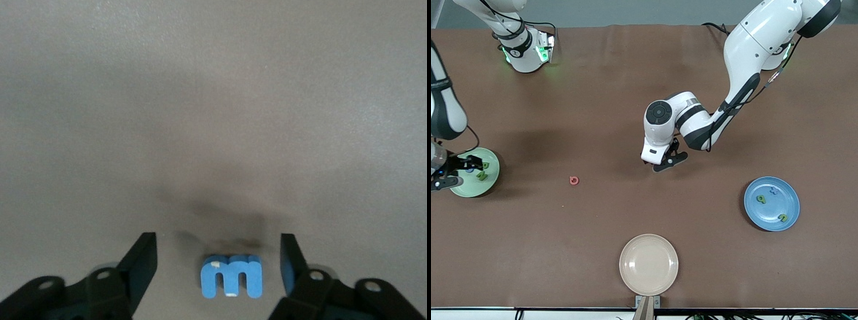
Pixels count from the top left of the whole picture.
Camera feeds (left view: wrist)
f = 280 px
The lateral shift required before the jaws line up with the small blue foam letter seen at 231,276 is 8 millimeters right.
The up/down move of the end effector in its own frame that lines it up with the small blue foam letter seen at 231,276 is 12 millimeters down.
In this image, the depth of the small blue foam letter seen at 231,276 is roughly 163 millimeters.
